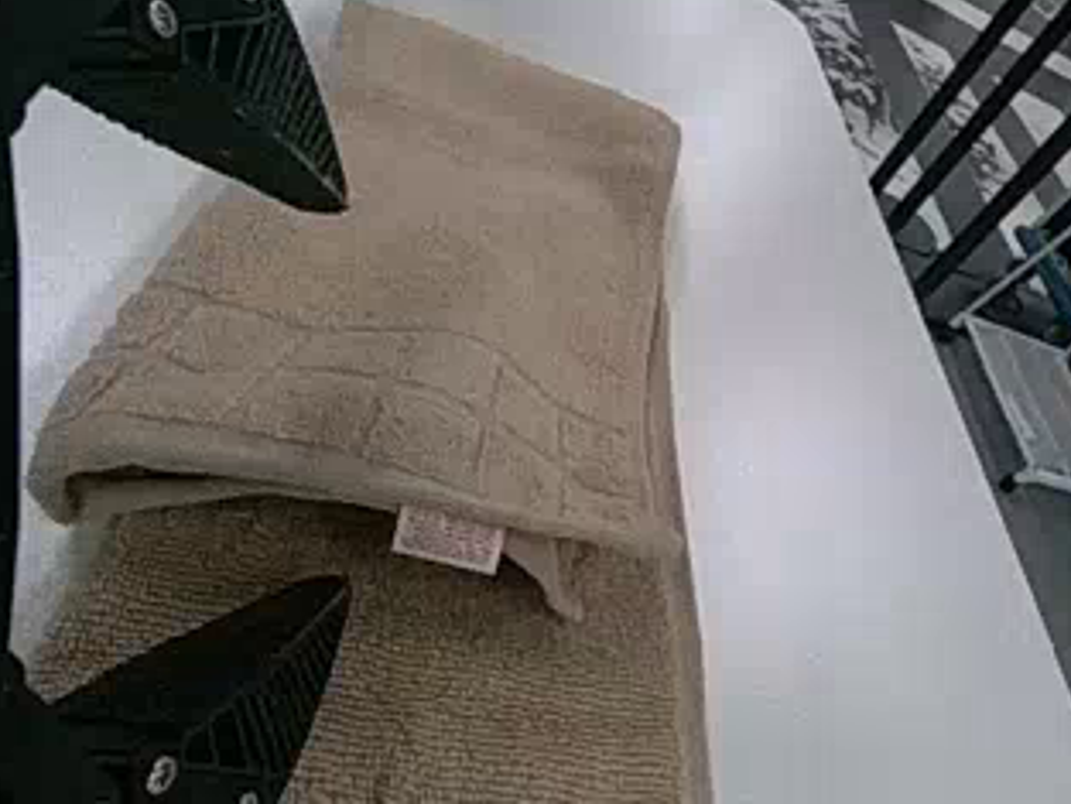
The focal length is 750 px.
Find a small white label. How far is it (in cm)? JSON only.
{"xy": [446, 538], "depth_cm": 19.5}
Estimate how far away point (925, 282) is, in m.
2.15
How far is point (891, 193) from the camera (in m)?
2.56
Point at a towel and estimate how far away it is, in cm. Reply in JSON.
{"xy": [384, 357], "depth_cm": 22.5}
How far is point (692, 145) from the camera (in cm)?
44.8
